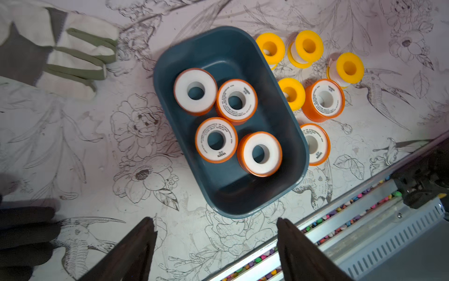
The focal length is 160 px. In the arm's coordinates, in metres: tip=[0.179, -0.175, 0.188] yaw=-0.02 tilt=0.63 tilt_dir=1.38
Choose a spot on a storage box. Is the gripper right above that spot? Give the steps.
Storage box: pixel (219, 41)
Where the gripper would land: (207, 192)
Error right in the image ≈ 0.020 m
Error up in the image ≈ 0.219 m
Image right, in the arm's axes = (cos(yaw), sin(yaw)) = (cos(-0.02), sin(-0.02)) = (1.000, -0.020)
Image up, in the arm's axes = (-sin(yaw), cos(yaw)) = (0.020, 1.000)
Move = error right × image right + error up × image up = 0.020 × (1.000, -0.020) + 0.219 × (0.020, 1.000) = (0.024, 0.219) m
New position = tip + move = (0.179, -0.175) + (0.024, 0.219) = (0.203, 0.044) m
Length of the move = √(0.024² + 0.219²) = 0.220 m
Lined up (within 0.02 m)? 0.220 ≥ 0.02, so no
